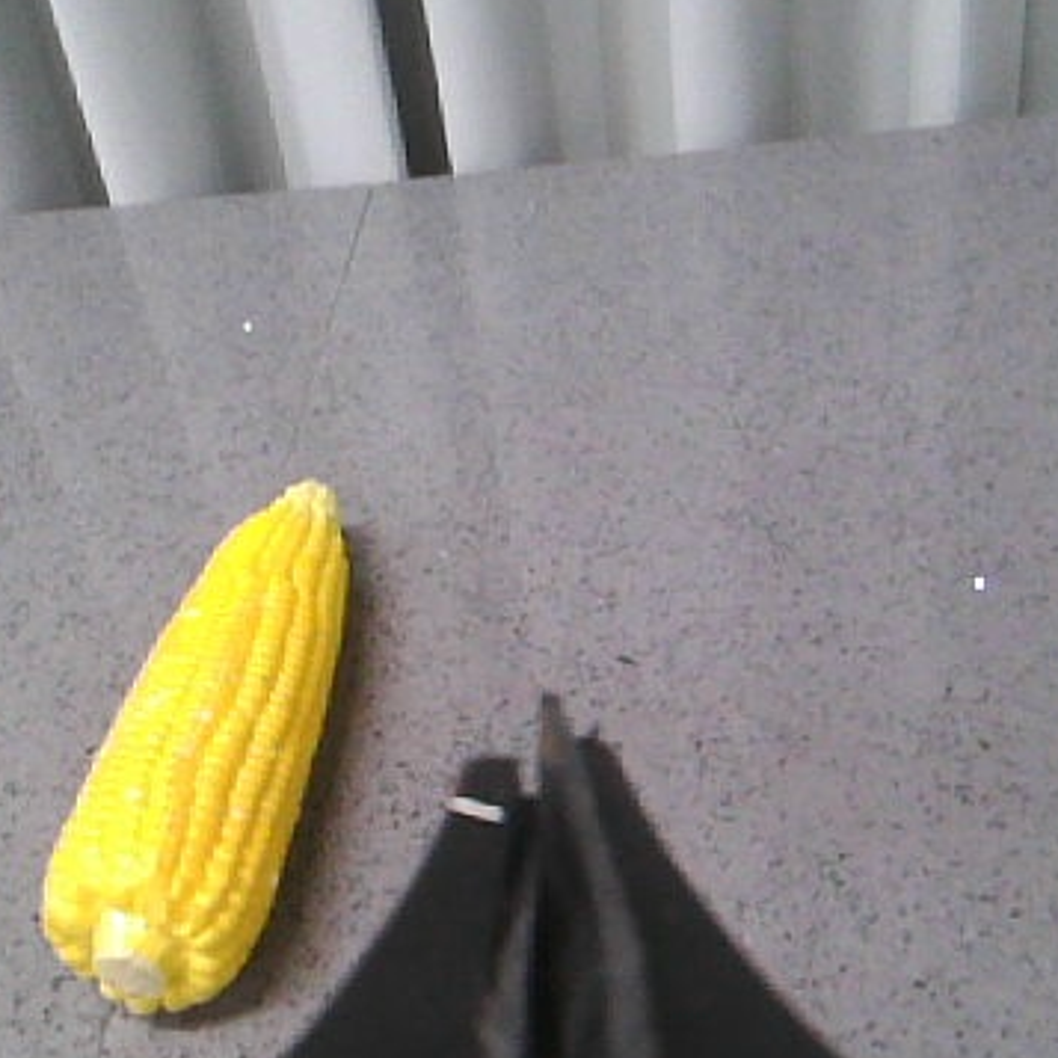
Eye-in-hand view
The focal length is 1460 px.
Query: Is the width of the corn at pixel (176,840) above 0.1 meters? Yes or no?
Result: No
